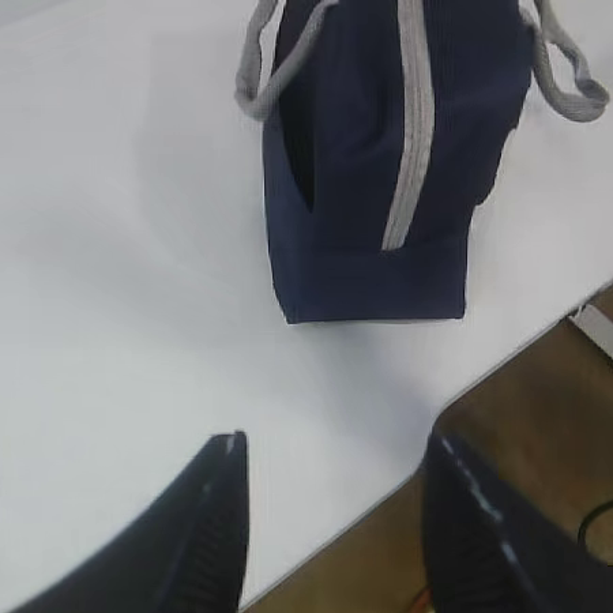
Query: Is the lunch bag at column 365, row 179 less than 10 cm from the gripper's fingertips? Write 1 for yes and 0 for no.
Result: 0
